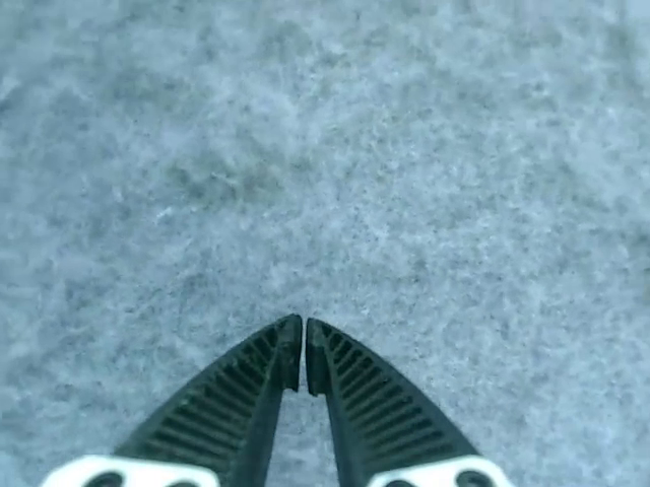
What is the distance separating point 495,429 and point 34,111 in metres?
0.172

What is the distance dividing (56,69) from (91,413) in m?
0.109

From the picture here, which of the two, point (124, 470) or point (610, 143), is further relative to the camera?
point (610, 143)

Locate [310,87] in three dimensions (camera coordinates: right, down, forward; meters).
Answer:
(-0.008, -0.050, 0.145)

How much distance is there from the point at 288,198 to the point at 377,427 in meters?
0.076

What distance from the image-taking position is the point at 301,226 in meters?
0.139

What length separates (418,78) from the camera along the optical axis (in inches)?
5.71

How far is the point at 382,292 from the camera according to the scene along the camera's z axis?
136 mm

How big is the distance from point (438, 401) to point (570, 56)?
114 mm

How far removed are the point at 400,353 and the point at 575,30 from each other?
0.379 ft

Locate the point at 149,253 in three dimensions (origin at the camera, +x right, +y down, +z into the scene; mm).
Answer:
(-57, 3, 140)

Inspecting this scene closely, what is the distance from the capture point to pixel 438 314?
0.442ft

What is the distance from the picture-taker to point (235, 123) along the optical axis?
0.144 m

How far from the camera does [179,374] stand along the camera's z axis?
0.135 m

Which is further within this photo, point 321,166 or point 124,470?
point 321,166

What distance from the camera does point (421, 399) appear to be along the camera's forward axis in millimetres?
94

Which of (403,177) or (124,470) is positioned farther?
(403,177)

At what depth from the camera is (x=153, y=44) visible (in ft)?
0.489

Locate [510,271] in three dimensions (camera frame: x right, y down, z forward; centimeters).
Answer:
(5.1, 0.8, 13.6)

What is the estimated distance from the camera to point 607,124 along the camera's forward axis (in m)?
0.141

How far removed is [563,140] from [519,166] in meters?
0.016
